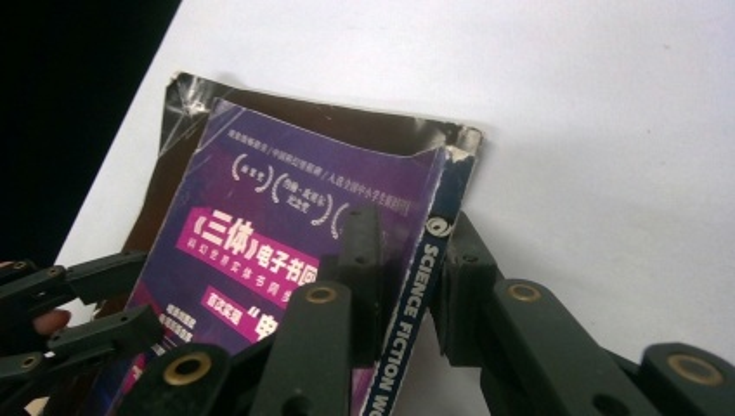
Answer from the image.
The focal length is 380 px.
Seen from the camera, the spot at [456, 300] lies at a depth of 7.6 cm.
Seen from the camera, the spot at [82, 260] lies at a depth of 29.9 cm.
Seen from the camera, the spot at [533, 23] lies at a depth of 13.5 cm.
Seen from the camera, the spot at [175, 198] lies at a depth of 20.3 cm.
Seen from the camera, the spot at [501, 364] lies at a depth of 6.8 cm.
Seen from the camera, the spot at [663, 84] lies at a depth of 10.7 cm.
